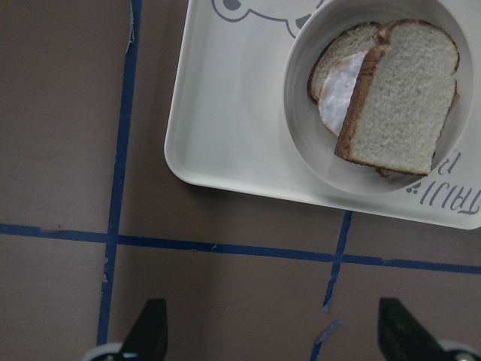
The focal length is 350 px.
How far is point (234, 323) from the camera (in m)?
0.382
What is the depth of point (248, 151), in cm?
34.1
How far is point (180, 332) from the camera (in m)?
0.374
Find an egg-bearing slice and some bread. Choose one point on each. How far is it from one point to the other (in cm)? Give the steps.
Egg-bearing slice: pixel (338, 86), depth ≈ 32.2 cm
Bread: pixel (403, 98), depth ≈ 30.6 cm
Gap in the image plane ≈ 5.4 cm
Depth gap = 32.2 − 30.6 = 1.6 cm
Distance = √(gap in the image plane² + depth gap²) = √(5.4² + 1.6²) = 5.6 cm
